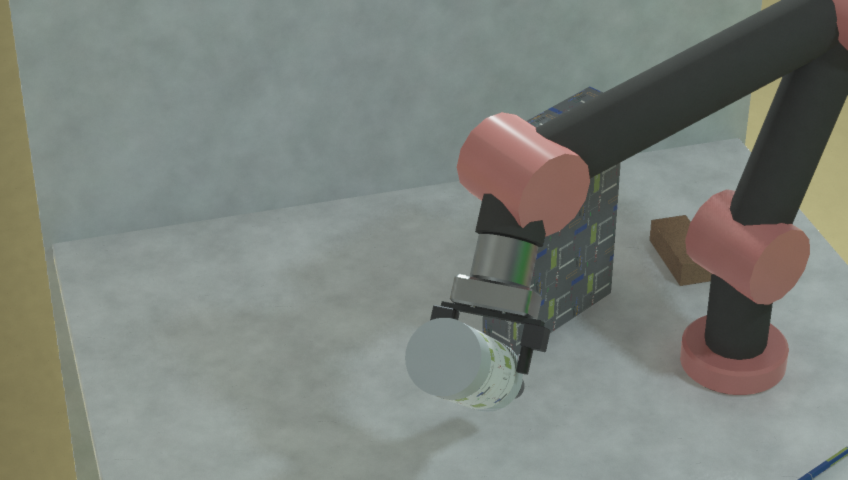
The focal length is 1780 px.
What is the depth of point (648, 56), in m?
2.465
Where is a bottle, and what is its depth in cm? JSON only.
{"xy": [463, 365], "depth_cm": 170.6}
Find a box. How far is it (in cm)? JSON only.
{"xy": [674, 249], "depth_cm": 228.9}
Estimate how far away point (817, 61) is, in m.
1.942
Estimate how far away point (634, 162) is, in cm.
253.1
